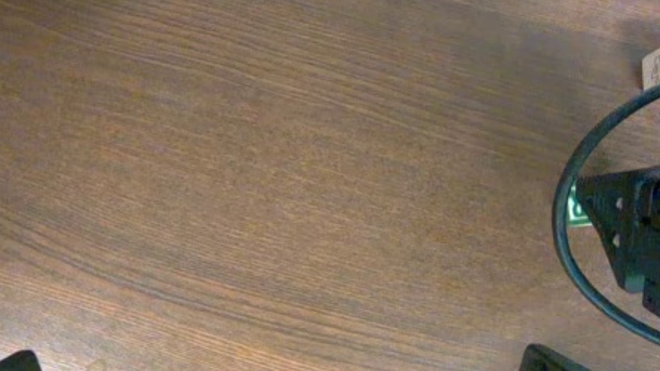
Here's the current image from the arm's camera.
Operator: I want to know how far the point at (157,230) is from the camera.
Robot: 0.331 m
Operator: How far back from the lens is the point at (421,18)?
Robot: 0.367 m
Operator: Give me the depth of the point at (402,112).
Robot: 0.355 m
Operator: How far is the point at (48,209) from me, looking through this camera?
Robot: 0.328 m
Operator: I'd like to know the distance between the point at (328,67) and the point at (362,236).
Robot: 0.125 m
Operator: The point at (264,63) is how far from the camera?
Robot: 0.355 m
